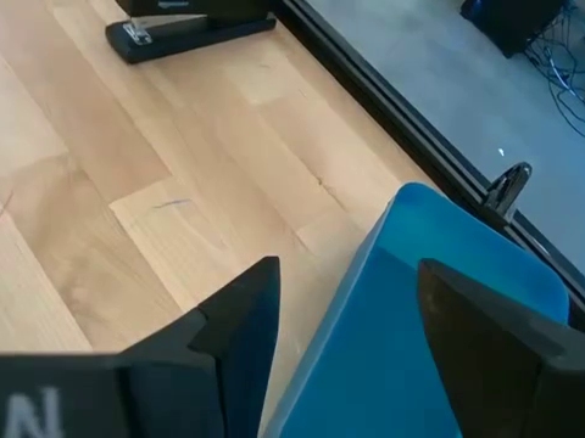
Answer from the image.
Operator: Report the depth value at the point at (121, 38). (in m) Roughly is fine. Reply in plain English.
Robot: The point at (121, 38) is at a depth of 0.31 m.
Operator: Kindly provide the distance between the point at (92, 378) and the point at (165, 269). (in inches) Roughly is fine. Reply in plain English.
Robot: The distance of the point at (92, 378) from the point at (165, 269) is about 8 in.
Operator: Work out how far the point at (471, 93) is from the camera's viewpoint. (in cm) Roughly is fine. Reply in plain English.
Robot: The distance between the lens and the point at (471, 93) is 202 cm.
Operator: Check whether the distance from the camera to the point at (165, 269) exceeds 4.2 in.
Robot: yes
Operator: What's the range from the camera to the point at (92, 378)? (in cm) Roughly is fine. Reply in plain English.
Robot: The camera is separated from the point at (92, 378) by 3 cm.
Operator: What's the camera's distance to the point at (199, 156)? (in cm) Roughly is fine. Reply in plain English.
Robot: From the viewpoint of this photo, the point at (199, 156) is 28 cm away.
